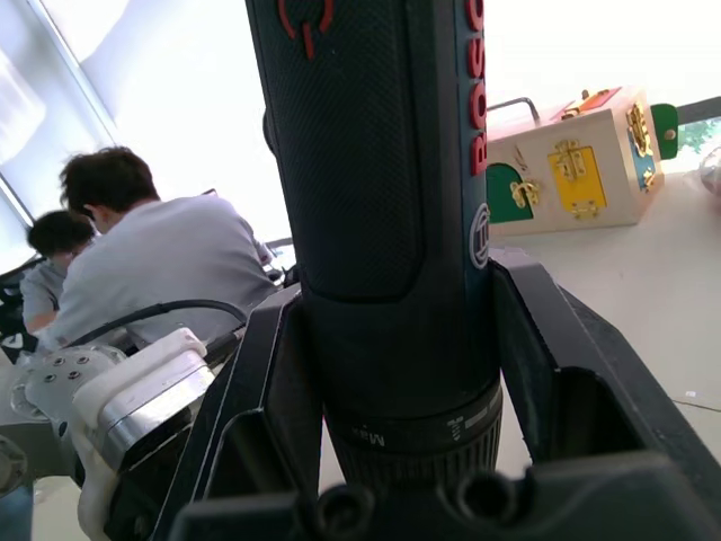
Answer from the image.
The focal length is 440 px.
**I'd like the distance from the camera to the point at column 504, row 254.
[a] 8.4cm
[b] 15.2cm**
a

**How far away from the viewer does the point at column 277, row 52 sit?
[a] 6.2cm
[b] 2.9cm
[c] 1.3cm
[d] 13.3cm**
a

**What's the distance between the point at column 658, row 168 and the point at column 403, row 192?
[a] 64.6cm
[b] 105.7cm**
a

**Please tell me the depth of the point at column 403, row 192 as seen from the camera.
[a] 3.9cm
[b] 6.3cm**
b

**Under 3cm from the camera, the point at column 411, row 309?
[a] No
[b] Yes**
a

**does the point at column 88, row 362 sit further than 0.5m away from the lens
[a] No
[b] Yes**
a

